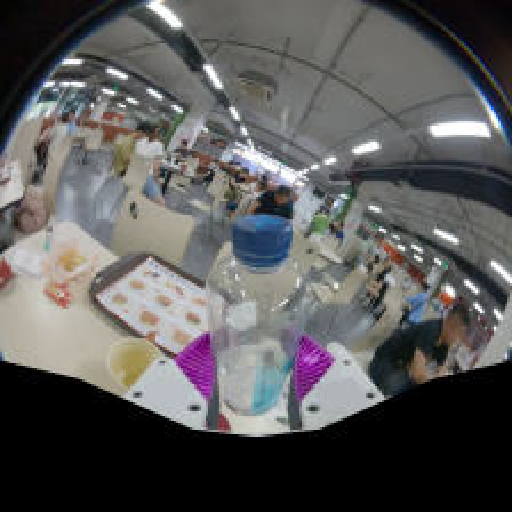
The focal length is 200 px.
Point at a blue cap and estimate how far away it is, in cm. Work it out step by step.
Pixel: (259, 241)
Edge pixels: (234, 241), (291, 241)
Size in pixels = 291 - 234 = 57 px
Actual size: about 2.5 cm
Depth = focal length * actual size / size in pixels = 200 * 2.5 / 57 = 8.8 cm
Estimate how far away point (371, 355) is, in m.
1.233
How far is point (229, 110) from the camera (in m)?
4.759
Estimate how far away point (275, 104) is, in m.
4.140
